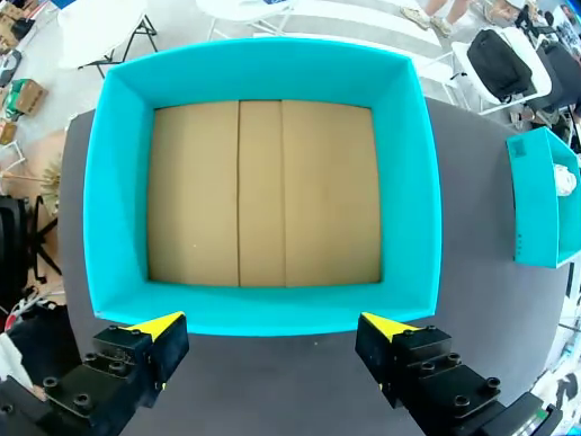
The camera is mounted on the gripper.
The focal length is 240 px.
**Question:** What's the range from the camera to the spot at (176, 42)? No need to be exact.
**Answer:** about 109 cm

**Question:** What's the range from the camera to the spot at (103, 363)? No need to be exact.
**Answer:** about 5 cm

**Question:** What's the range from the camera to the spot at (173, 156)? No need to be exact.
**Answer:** about 32 cm

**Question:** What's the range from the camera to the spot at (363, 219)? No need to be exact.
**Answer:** about 34 cm

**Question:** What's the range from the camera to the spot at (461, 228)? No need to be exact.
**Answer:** about 36 cm

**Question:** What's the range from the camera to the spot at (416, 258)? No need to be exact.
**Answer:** about 25 cm

